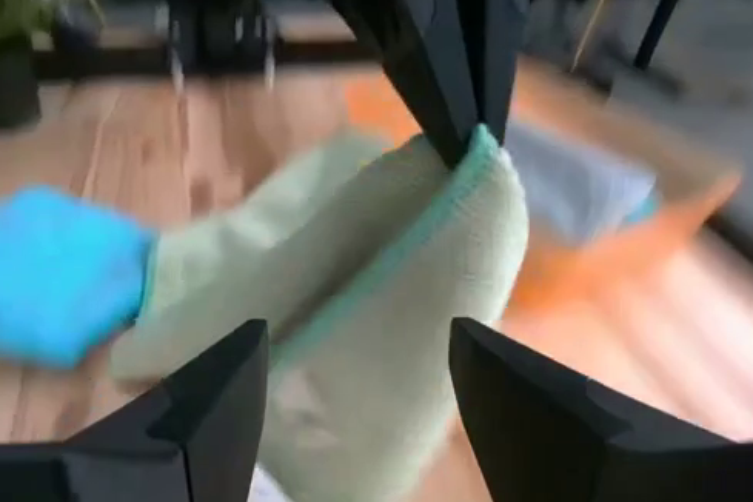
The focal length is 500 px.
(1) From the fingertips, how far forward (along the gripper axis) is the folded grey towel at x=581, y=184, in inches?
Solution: 10.2 inches
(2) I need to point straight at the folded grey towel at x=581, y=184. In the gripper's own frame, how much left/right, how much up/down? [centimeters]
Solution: right 18.1 centimeters, then down 2.3 centimeters
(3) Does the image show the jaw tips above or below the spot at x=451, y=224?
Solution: below
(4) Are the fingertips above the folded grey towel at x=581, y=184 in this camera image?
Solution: no
